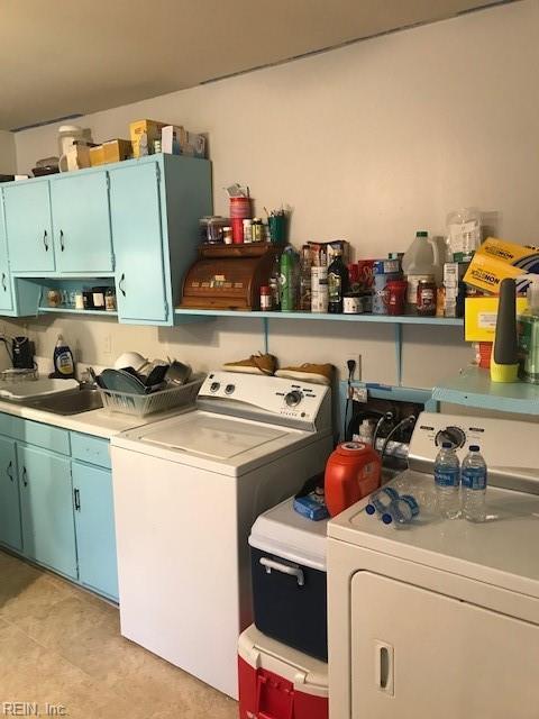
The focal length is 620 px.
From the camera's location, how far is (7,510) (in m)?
3.35

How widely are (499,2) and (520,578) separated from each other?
181cm

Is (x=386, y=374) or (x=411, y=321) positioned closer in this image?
(x=411, y=321)

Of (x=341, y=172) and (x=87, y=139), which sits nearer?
(x=341, y=172)

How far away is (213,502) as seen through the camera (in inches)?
86.0

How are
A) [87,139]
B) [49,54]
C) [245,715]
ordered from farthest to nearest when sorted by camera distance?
[87,139] > [49,54] > [245,715]

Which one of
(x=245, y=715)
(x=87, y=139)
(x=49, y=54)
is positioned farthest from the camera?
(x=87, y=139)

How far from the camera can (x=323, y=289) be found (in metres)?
2.41

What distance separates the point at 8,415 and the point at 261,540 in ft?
5.97

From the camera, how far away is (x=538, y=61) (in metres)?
2.02

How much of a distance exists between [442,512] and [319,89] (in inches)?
68.8

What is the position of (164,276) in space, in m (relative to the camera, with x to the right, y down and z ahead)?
(-0.47, -0.37, 2.78)

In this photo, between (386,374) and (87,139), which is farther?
(87,139)

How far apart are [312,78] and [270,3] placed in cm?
55

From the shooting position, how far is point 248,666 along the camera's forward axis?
80.0 inches

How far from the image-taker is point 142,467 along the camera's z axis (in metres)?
2.41

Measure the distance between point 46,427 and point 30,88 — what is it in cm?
162

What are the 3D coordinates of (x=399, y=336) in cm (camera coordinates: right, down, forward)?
(52, -9, 245)

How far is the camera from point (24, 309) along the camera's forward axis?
3623 millimetres

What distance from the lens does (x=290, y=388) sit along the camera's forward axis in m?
2.61

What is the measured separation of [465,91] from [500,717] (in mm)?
1952

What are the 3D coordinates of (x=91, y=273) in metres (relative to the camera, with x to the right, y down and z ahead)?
(-0.90, -0.43, 3.10)

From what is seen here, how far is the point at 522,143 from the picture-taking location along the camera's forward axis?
208 centimetres
